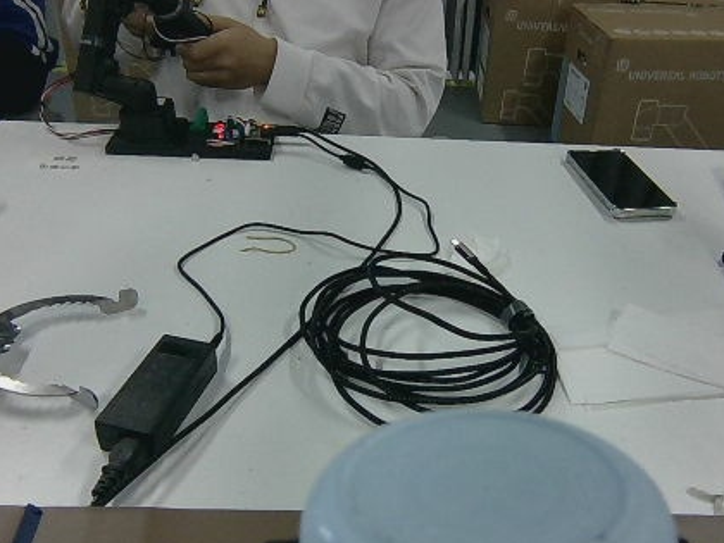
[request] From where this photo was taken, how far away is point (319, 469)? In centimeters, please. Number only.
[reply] 58.1
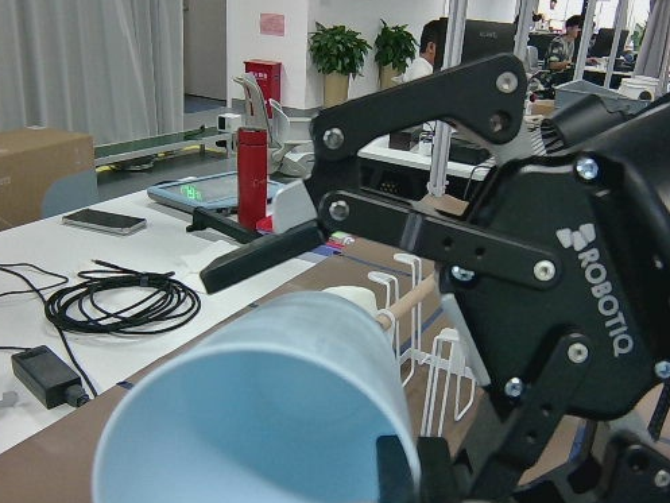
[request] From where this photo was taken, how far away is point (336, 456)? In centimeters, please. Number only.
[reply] 20.5
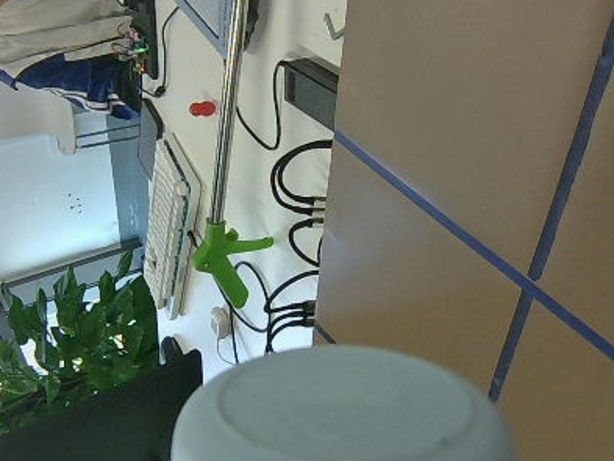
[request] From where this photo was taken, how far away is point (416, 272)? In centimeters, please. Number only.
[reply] 62.0
